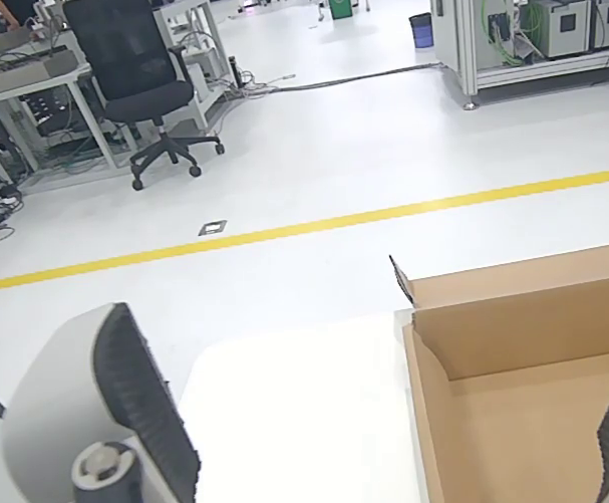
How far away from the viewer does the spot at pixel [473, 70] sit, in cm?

289 cm

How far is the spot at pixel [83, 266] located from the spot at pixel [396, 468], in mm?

2412 mm

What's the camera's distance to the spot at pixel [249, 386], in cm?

45 cm

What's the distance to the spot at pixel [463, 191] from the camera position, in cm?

217 cm

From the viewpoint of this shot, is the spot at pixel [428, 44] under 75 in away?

nope

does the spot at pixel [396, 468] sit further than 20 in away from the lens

nope

